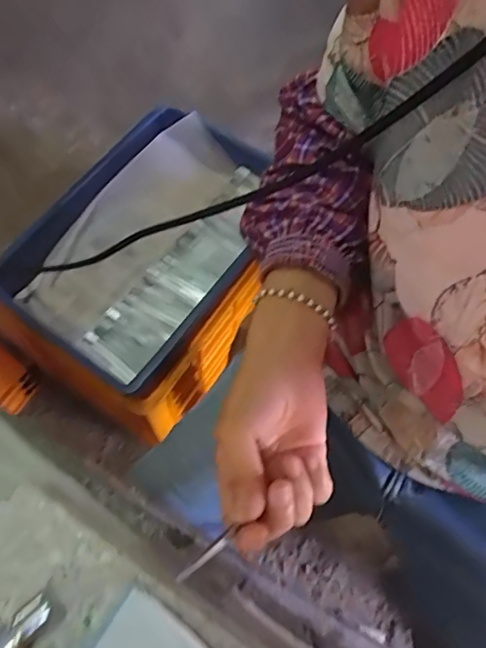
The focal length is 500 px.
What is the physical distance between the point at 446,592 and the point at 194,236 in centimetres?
54.9

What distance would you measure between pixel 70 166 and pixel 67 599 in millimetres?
1161

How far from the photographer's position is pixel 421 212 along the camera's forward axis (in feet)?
1.01

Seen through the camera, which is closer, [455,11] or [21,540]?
[455,11]

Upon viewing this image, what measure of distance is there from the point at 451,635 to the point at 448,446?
16.4 centimetres

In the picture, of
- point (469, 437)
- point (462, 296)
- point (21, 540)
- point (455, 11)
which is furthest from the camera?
point (469, 437)

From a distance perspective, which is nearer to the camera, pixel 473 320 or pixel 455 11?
pixel 455 11

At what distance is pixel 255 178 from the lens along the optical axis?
80.9 centimetres

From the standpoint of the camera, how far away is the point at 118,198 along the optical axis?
77.7 cm

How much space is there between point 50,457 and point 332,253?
0.26 metres

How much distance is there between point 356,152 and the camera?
1.234 ft

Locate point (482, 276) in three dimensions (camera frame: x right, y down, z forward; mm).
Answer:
(141, -28, 307)

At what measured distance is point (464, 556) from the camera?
17.23 inches

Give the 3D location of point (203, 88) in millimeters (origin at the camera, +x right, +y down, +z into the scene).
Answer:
(-118, -685, 1475)

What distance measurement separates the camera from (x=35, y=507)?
300mm

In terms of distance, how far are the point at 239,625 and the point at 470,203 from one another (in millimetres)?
291

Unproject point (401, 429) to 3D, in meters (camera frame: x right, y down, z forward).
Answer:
(0.135, 0.090, 0.436)

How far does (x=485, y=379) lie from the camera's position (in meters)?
0.34

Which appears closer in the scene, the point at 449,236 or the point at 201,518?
the point at 449,236

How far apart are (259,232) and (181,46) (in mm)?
1284

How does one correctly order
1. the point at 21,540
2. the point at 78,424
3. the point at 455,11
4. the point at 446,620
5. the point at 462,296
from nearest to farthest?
the point at 455,11 < the point at 21,540 < the point at 462,296 < the point at 446,620 < the point at 78,424

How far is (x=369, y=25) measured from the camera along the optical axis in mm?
312

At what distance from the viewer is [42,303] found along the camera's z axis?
73.4cm
